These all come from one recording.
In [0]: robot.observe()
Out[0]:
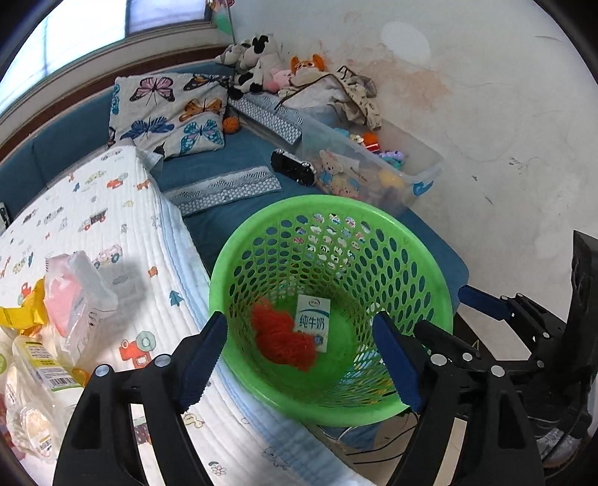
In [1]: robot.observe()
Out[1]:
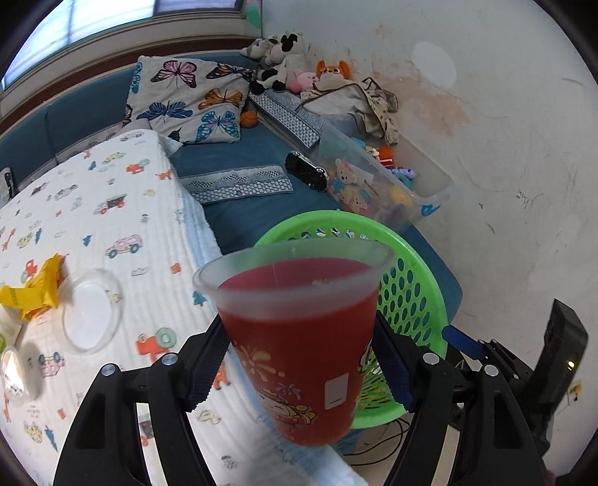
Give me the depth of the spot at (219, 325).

About 0.10 m

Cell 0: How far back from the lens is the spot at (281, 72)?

About 0.81 m

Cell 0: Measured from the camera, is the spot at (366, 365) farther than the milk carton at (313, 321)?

No

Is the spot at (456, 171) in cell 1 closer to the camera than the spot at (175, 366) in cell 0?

No

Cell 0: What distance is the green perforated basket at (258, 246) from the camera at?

About 0.28 m

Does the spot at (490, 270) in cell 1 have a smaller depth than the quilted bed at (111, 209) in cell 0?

No

